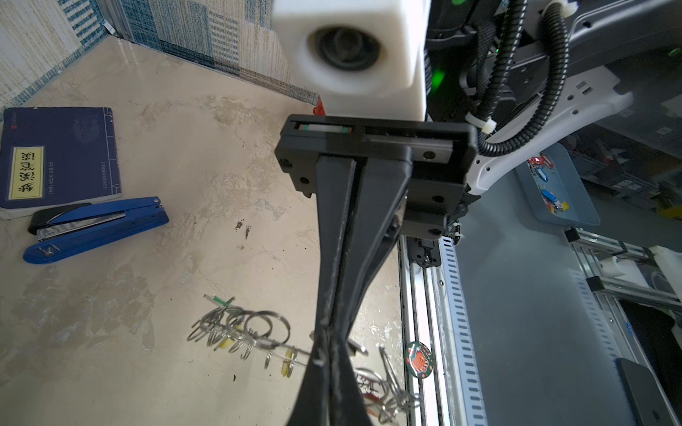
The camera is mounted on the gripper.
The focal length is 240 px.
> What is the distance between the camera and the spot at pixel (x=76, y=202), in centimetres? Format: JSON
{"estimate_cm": 35.2}
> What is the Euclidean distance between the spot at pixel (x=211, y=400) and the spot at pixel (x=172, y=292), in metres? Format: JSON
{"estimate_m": 0.143}
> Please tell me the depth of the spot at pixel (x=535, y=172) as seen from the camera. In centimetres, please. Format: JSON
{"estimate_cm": 71.9}
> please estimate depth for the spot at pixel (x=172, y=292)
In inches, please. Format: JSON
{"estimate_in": 13.5}
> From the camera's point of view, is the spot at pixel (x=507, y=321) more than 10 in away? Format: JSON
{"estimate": true}
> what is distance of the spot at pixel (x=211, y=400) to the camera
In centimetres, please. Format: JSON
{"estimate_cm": 30.0}
